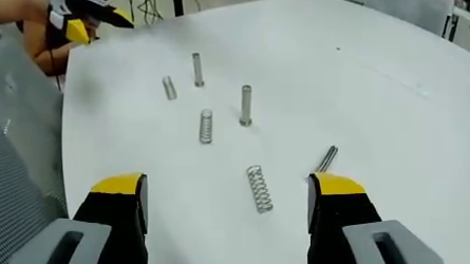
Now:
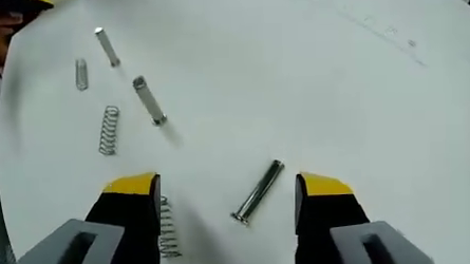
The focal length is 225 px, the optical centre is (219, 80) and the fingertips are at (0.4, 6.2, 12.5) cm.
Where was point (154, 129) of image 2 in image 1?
[242, 128]
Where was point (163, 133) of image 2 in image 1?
[250, 131]
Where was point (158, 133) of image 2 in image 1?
[246, 131]
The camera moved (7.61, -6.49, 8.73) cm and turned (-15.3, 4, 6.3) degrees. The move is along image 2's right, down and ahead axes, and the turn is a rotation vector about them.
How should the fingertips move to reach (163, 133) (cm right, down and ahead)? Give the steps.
Same point in image 1: (250, 131)
Lens distortion: small
Without the rotation = (250, 131) rotated by (15.3, -4, -6.3) degrees = (236, 67)
Parallax in x = 236 - 163 = 73 px
Pixels from centre = 236 - 219 = 17 px
Depth = (focal length * move right - pixels from centre * move ahead) / parallax = (225 * 7.61 - 17 * 8.73) / 73 = (1712.25 - 148.41) / 73 = 1563.84 / 73 = 21.4 cm
Right of the camera ≈ -5.6 cm
Down from the camera ≈ 5.3 cm
Offset = (right, down, depth) - fingertips = (-5.6, 5.3, 21.4) - (0.4, 6.2, 12.5) = (-6.0, -0.9, 8.9) cm
Between the fingers? no
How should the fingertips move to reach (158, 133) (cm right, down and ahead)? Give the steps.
Same point in image 1: (246, 131)
Lens distortion: small
Without the rotation = (246, 131) rotated by (15.3, -4, -6.3) degrees = (232, 68)
Parallax in x = 232 - 158 = 74 px
Pixels from centre = 232 - 219 = 13 px
Depth = (focal length * move right - pixels from centre * move ahead) / parallax = (225 * 7.61 - 13 * 8.73) / 74 = (1712.25 - 113.49) / 74 = 1598.76 / 74 = 21.6 cm
Right of the camera ≈ -6.1 cm
Down from the camera ≈ 5.4 cm
Offset = (right, down, depth) - fingertips = (-6.1, 5.4, 21.6) - (0.4, 6.2, 12.5) = (-6.5, -0.8, 9.1) cm
Between the fingers? no
